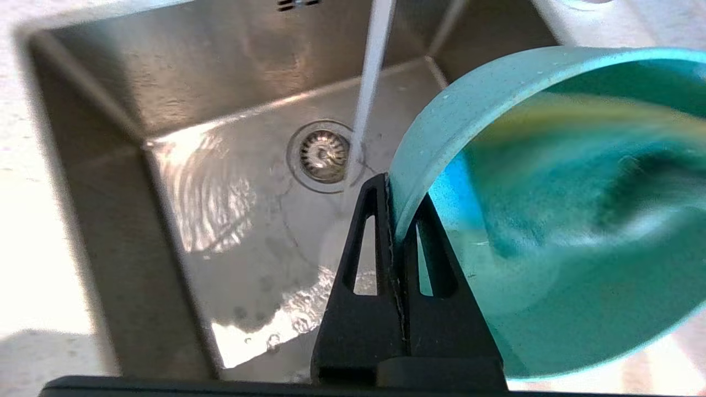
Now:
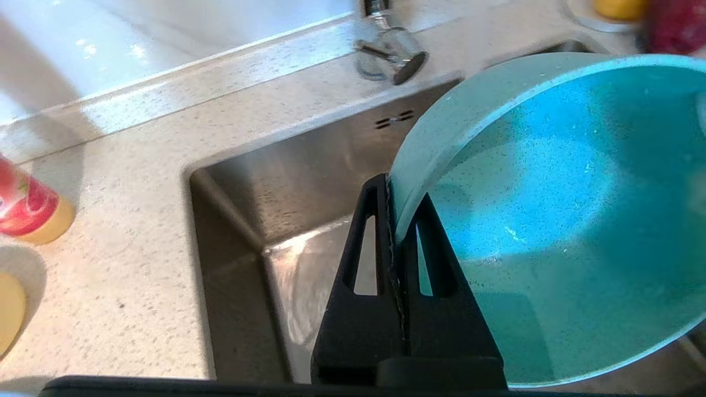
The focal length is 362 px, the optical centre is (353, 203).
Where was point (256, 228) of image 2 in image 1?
[134, 117]
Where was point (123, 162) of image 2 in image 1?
out of view
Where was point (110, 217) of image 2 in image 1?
out of view
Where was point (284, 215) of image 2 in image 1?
[168, 104]
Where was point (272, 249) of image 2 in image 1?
[156, 142]
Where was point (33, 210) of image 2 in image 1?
out of view
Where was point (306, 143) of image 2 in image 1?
[193, 16]
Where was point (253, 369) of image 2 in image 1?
[138, 269]
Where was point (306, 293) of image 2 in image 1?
[198, 192]
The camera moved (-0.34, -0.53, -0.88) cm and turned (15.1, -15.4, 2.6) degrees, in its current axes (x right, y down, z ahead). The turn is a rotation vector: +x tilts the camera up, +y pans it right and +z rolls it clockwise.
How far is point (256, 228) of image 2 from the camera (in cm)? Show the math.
In image 1: (134, 117)
Lens distortion: small
With the camera's turn undone = (134, 117) rotated by (-15.1, 15.4, -2.6) degrees = (253, 225)
Disparity in x = 253 - 256 = -3 px, too small to triangulate
Estimated depth: about 49.1 cm
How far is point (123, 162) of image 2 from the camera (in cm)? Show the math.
In image 1: out of view, so can't triangulate
Estimated depth: about 40.5 cm
